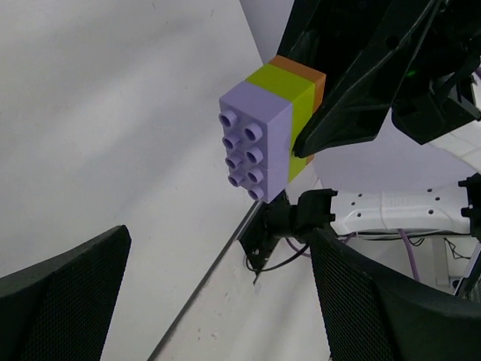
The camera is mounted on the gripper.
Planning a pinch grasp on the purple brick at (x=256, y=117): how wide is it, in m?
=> 0.036 m
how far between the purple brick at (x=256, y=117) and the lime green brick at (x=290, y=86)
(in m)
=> 0.028 m
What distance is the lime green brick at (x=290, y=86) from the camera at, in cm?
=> 17.3 cm
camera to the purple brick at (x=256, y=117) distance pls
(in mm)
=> 161 mm
